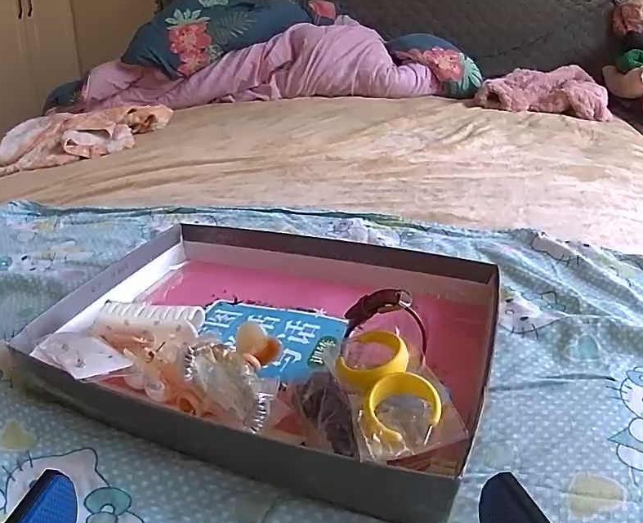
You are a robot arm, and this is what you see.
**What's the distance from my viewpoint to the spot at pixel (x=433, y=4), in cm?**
186.9 centimeters

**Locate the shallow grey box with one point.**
(x=274, y=447)

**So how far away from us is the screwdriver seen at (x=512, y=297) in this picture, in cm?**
I can't answer that: there isn't a screwdriver in the photo.

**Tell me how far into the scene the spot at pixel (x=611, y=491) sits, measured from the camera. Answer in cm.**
21.6 centimeters

